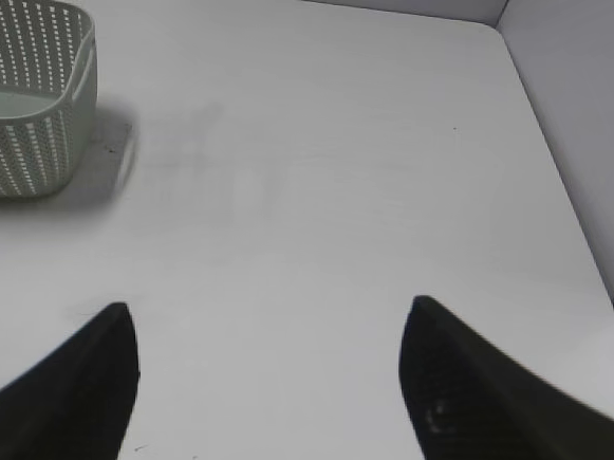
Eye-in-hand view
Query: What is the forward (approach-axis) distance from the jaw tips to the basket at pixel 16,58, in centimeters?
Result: In the pointing direction, the distance still to close between the jaws and the basket at pixel 16,58 is 37.2 centimeters.
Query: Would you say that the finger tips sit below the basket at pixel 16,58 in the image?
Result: Yes.
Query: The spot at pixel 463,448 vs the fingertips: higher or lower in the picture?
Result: In the picture, the spot at pixel 463,448 appears lower than the fingertips.
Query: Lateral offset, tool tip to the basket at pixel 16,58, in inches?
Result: Relative to the jaws, the side-to-side position of the basket at pixel 16,58 is 8.3 inches to the left.
